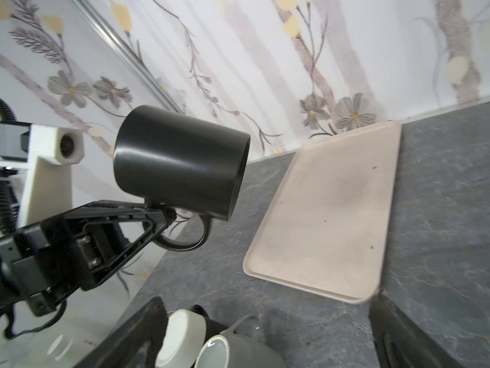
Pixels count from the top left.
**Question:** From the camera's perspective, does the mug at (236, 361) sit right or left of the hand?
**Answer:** left

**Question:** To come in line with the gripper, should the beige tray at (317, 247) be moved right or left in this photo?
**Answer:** left

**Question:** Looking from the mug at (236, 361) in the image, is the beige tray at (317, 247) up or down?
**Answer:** up

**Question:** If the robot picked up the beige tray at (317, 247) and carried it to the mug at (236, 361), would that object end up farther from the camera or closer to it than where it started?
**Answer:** closer

